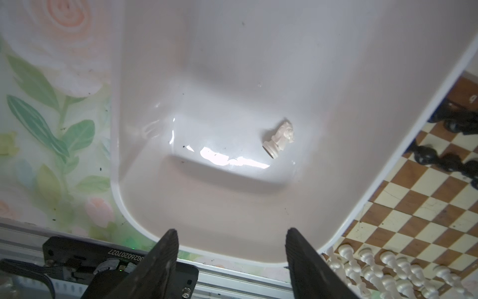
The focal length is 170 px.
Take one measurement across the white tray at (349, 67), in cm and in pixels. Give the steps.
Physical size ≈ 16.9 cm
Opposite edges: (111, 133), (416, 133)
Size in the image = 416 - 111 = 305 px
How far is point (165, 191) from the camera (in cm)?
15.3
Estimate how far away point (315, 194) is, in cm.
15.0
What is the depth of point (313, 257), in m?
0.07
